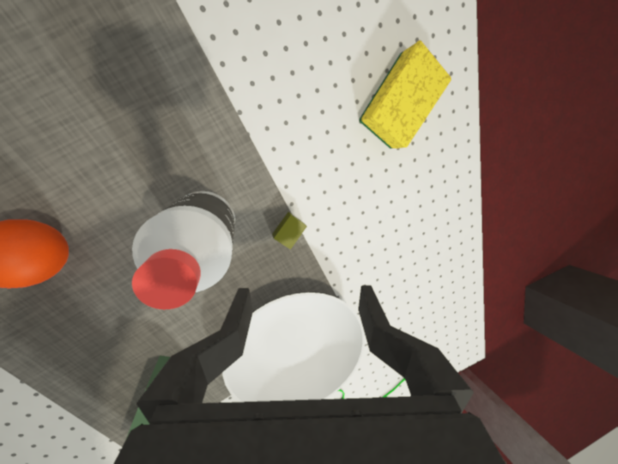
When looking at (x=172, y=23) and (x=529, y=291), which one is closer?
(x=172, y=23)

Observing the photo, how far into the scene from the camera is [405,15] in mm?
252

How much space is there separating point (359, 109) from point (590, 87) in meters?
2.067

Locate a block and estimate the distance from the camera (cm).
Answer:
[289,230], 26.5 cm

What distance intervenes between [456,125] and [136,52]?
1.161 ft

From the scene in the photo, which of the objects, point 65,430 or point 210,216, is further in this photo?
point 65,430

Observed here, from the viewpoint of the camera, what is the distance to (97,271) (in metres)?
0.242

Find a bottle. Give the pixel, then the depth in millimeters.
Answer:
(184, 250), 137 millimeters

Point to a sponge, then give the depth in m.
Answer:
(405, 96), 0.244 m

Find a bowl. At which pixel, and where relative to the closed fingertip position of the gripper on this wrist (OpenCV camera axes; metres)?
(298, 350), offset (-0.013, 0.125, 0.187)

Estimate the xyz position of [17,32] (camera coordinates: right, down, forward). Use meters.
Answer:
(-0.223, -0.153, 0.181)

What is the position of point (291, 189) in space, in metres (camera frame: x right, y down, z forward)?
(-0.020, -0.049, 0.273)

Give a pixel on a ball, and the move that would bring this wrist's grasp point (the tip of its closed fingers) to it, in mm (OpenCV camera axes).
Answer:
(29, 253), offset (-215, -26, 36)

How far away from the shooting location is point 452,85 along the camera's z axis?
0.289m

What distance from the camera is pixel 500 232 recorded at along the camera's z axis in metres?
1.522

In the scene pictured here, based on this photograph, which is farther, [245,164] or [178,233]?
[245,164]

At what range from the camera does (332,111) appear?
26.0 cm

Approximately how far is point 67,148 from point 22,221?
70 mm

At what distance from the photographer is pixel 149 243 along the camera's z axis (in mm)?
140

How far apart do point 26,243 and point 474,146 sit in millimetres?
482

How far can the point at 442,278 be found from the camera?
37.7 centimetres

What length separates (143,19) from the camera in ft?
0.647
